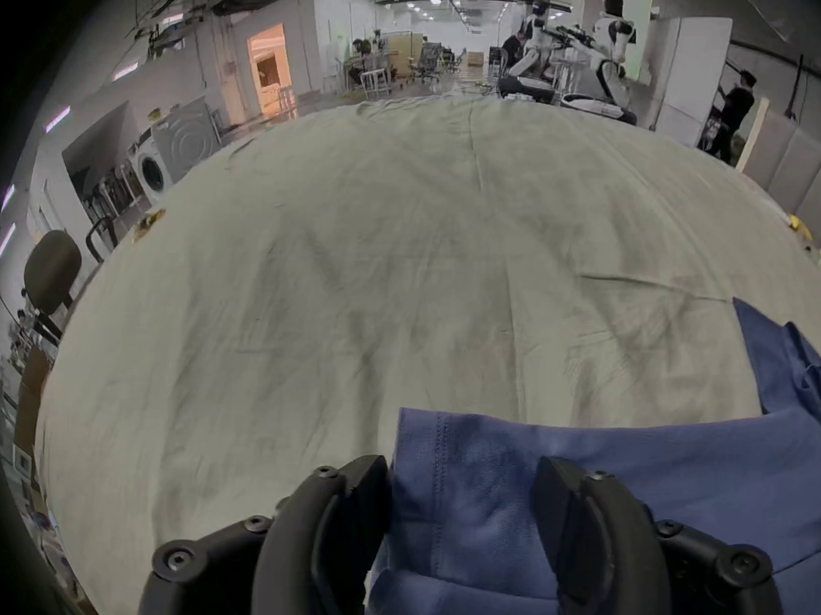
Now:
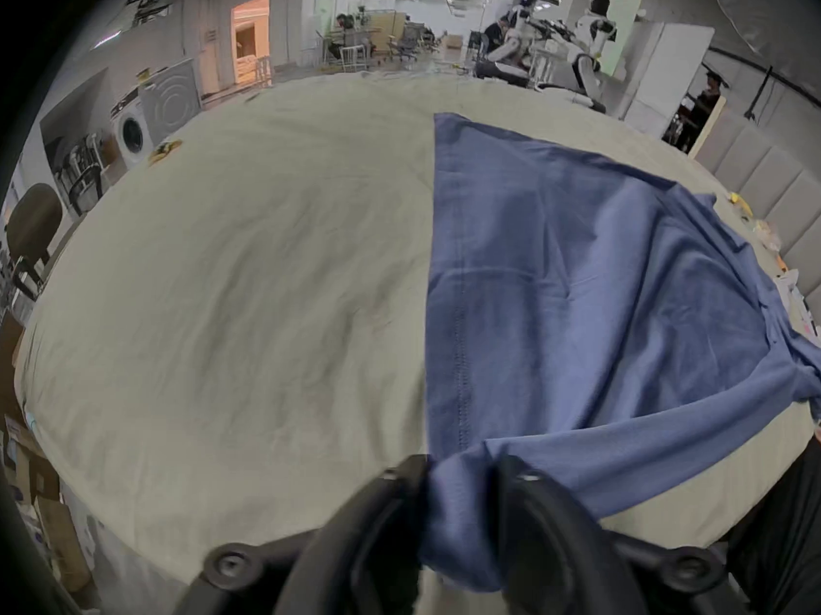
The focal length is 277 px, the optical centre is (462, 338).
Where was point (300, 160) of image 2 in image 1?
[222, 297]
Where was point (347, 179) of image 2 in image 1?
[260, 362]
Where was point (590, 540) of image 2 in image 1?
on the gripper
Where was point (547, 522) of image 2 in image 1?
on the gripper
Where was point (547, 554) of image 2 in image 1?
on the gripper
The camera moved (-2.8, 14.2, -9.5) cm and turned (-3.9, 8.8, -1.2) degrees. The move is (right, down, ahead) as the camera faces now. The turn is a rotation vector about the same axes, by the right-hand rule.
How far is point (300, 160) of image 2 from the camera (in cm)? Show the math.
Same point in image 1: (222, 297)
Lens distortion: too large to triangulate
Estimated depth ≈ 21.6 cm
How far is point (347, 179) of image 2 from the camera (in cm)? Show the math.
Same point in image 1: (260, 362)
Lens distortion: too large to triangulate
Estimated depth ≈ 20.2 cm
